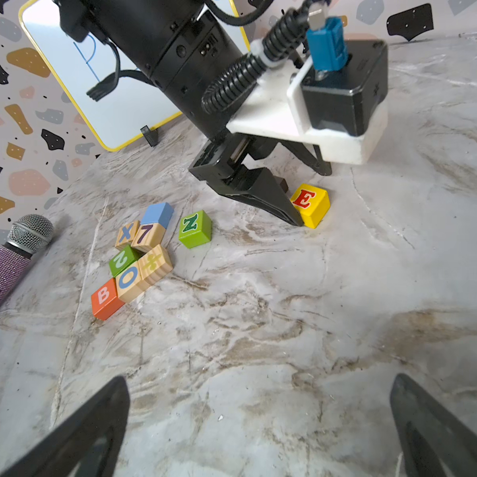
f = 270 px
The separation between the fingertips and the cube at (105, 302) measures 0.240 m.
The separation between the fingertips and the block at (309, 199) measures 0.168 m.
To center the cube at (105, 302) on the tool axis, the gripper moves 0.161 m to the left and 0.090 m down.
